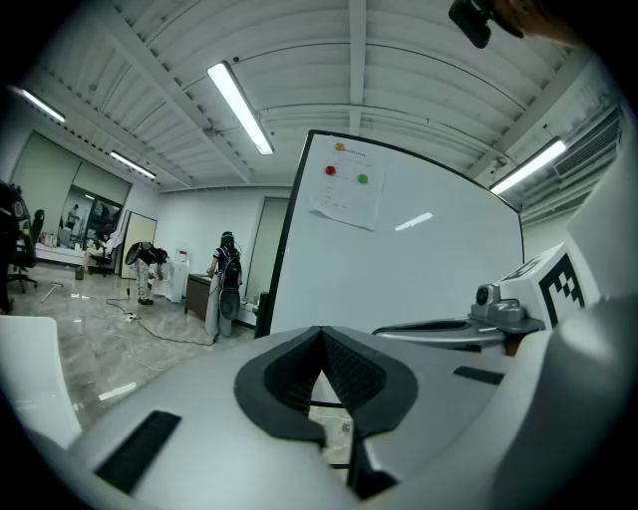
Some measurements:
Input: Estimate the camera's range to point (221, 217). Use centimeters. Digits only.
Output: 288.7
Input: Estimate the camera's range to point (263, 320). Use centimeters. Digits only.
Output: 37.2
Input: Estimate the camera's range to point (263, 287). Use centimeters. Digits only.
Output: 267.5
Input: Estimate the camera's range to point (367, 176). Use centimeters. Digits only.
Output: 43.0
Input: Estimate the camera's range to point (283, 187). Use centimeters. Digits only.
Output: 286.3
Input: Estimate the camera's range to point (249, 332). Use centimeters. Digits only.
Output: 238.5
